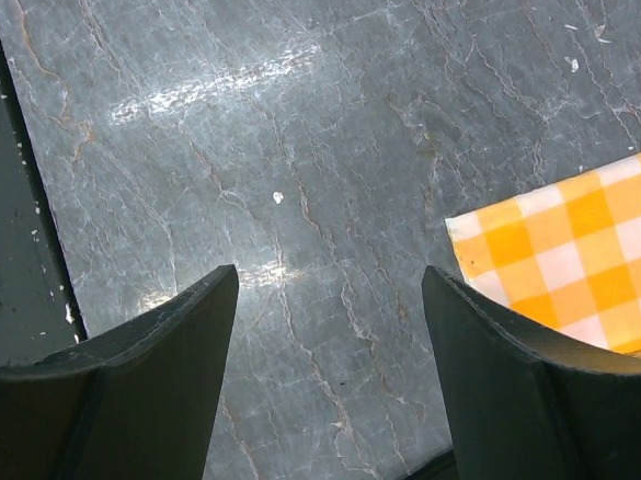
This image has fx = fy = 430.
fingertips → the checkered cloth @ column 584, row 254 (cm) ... 20
